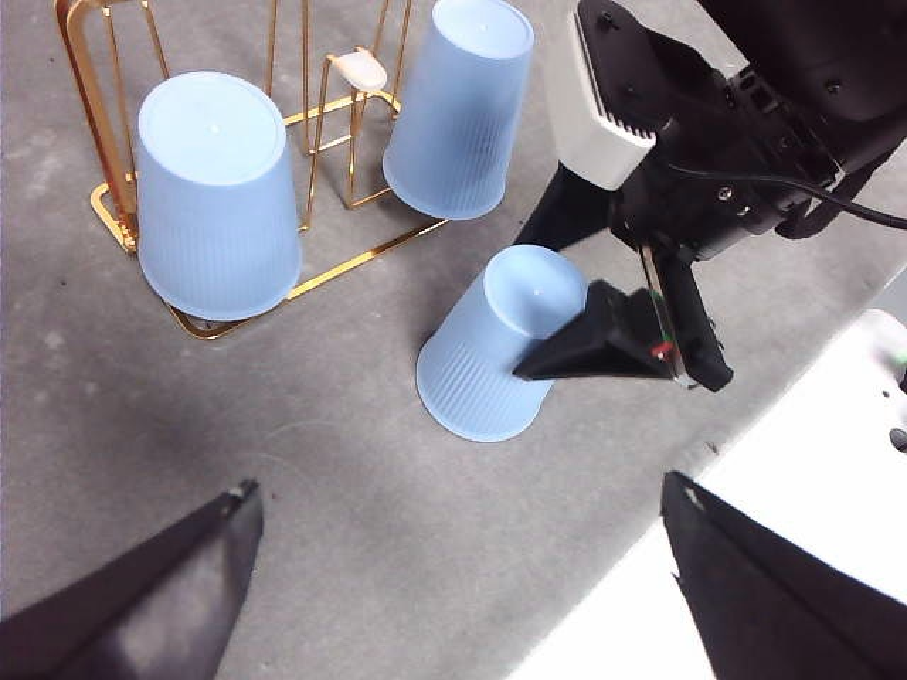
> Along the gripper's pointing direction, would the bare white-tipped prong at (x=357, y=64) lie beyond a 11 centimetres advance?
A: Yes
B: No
A
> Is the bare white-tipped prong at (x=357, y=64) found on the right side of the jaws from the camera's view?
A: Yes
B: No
B
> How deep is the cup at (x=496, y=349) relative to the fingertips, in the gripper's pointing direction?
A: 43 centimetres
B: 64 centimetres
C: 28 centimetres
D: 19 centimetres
D
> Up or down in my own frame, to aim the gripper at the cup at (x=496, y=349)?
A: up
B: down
B
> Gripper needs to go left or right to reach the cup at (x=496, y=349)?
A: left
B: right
B
